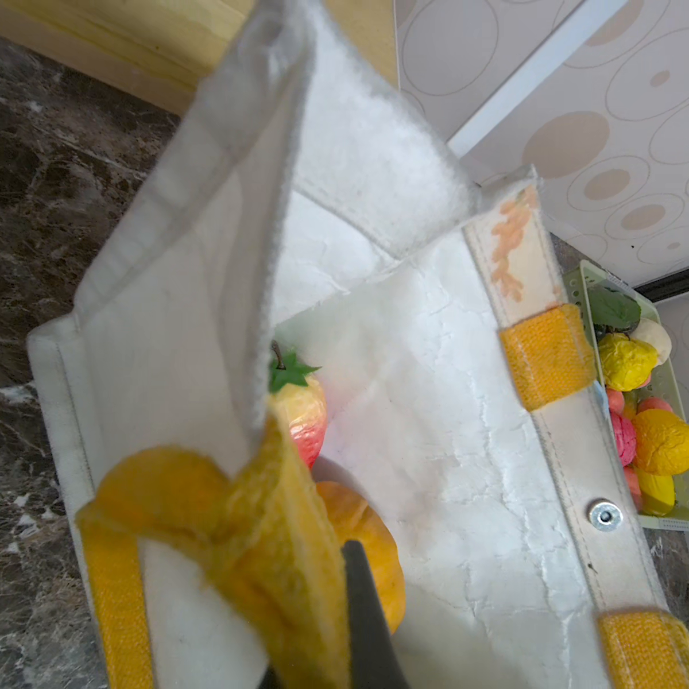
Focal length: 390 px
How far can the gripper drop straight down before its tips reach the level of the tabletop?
about 20.1 centimetres
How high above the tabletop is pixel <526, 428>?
about 17.6 centimetres
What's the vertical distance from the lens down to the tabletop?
about 29.3 centimetres
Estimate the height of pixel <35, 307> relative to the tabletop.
about 0.0 centimetres
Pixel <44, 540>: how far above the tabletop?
about 0.0 centimetres
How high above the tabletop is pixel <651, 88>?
about 19.8 centimetres
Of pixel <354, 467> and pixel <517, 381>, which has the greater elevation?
pixel <517, 381>
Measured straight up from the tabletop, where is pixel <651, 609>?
about 19.1 centimetres
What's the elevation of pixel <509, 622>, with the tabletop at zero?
about 12.7 centimetres
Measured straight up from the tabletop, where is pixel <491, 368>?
about 17.7 centimetres
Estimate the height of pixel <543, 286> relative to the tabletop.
about 21.3 centimetres
